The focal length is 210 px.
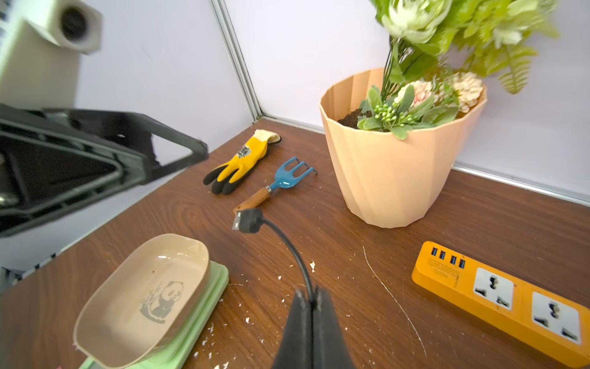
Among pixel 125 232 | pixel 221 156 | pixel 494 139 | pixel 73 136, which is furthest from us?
pixel 221 156

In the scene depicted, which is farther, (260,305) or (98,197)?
(260,305)

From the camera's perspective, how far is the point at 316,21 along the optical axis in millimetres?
454

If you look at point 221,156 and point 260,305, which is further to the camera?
point 221,156

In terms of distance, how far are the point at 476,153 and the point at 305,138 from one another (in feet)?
1.291

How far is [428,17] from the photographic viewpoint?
18.1 centimetres

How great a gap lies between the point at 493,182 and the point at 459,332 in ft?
0.866

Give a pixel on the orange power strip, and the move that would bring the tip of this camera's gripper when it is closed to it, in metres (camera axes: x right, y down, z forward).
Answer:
[446, 275], offset (0.171, 0.050, 0.155)

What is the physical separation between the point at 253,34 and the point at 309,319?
70.8cm

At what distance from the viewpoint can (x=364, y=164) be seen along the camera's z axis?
9.93 inches

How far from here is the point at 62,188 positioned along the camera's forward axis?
0.427 feet

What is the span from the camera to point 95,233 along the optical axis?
502mm

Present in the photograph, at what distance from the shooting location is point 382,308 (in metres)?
0.266

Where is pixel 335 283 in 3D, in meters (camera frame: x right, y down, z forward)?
(0.044, 0.132, 0.300)

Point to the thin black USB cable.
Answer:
[289, 246]

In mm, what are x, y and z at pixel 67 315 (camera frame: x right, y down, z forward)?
(-412, 209, 358)

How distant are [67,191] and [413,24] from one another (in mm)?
291

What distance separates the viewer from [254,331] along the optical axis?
277 mm

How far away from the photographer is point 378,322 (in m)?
0.256
